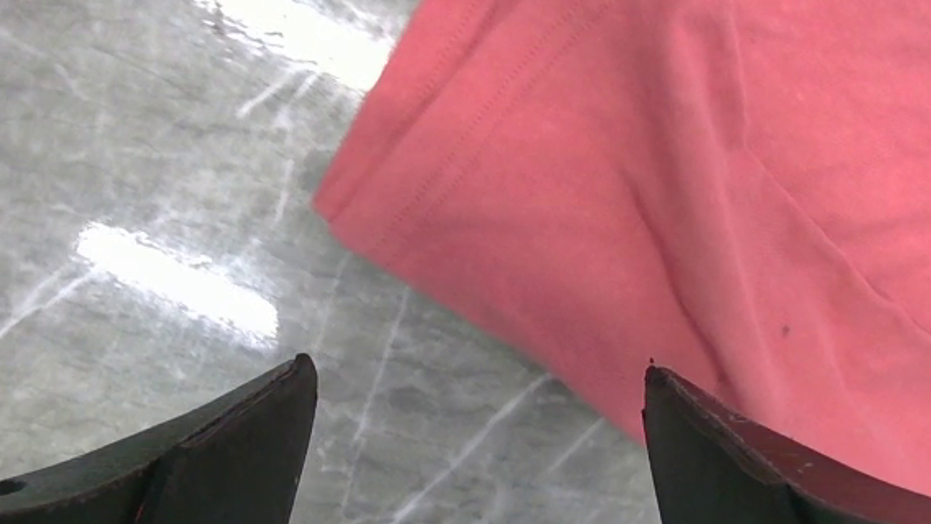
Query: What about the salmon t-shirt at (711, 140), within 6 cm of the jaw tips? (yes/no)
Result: No
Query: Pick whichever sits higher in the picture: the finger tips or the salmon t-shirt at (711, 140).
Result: The salmon t-shirt at (711, 140)
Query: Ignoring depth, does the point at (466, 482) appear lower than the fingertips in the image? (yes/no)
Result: Yes
